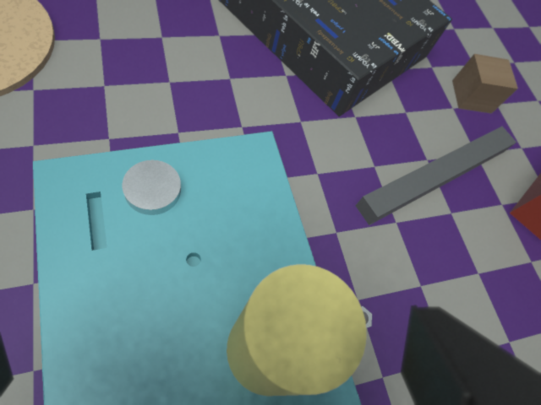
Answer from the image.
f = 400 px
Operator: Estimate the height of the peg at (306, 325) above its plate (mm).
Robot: ~61 mm
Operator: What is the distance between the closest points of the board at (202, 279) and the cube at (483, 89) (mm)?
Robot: ~133 mm
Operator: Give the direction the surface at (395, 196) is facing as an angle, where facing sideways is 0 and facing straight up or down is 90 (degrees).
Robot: ~90 deg
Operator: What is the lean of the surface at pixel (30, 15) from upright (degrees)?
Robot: ~90 deg
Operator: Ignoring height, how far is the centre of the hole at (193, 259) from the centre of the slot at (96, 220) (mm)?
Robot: ~47 mm
